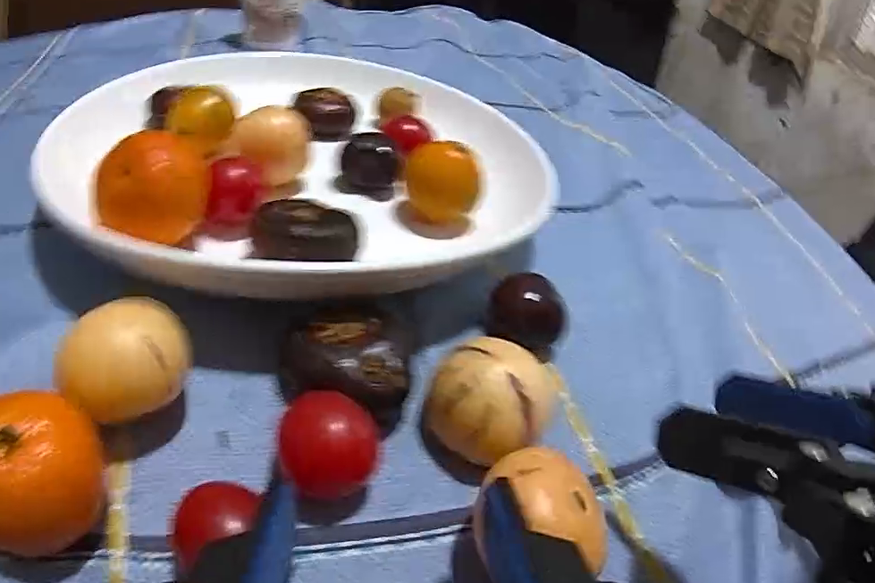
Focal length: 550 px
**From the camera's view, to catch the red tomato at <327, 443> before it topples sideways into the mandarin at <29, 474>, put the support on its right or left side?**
Left

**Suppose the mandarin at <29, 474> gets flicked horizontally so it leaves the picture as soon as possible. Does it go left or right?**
Left

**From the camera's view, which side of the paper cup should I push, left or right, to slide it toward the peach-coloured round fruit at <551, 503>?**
Left

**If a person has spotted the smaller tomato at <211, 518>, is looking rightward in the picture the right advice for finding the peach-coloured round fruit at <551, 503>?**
Yes

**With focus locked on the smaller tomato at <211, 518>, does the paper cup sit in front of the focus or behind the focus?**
Behind the focus

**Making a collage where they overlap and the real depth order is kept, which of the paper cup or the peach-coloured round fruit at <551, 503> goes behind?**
The paper cup

